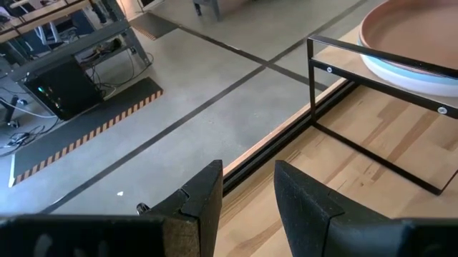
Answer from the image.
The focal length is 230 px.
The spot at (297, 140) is 0.0 cm above the work surface.
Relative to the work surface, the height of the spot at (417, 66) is 18.0 cm.
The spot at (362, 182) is 0.0 cm above the work surface.
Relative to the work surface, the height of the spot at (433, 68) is 18.1 cm.
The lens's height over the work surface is 33.7 cm.
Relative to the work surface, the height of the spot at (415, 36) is 15.1 cm.
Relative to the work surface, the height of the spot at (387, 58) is 18.1 cm.
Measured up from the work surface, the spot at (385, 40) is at 15.5 cm.
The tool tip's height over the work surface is 24.5 cm.
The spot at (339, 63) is 14.8 cm above the work surface.
